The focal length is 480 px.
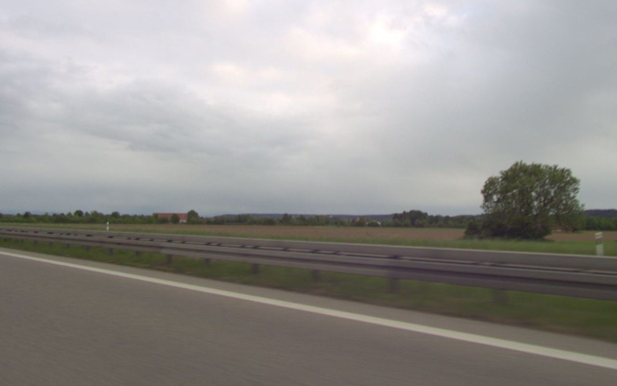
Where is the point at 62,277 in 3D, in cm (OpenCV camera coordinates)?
(-583, 198, 1211)

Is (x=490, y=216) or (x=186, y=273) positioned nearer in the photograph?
(x=186, y=273)

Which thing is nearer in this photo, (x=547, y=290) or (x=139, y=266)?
(x=547, y=290)

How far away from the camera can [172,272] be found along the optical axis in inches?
488

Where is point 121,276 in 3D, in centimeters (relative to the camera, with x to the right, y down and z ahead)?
(-440, 195, 1195)

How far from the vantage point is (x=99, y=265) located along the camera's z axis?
49.1 feet

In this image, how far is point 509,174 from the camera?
76.4 m

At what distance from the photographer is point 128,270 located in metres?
13.2

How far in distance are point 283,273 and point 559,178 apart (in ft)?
229

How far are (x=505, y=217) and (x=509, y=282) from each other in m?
71.0

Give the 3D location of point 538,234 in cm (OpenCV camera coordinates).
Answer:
(3574, 614, 7156)

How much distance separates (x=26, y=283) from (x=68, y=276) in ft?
3.76

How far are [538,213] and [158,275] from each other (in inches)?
2818

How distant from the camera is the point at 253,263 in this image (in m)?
10.8

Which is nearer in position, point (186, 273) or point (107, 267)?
point (186, 273)

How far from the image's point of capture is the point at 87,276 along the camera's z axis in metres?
12.1

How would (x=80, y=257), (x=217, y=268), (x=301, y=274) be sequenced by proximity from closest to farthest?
(x=301, y=274) → (x=217, y=268) → (x=80, y=257)

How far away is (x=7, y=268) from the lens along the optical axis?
14.5 m

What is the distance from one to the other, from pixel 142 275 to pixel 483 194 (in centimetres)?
7305

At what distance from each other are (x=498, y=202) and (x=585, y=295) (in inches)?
2807

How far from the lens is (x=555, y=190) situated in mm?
69406

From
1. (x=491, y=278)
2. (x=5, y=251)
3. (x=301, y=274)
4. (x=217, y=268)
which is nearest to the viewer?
(x=491, y=278)

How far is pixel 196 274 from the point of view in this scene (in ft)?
38.2
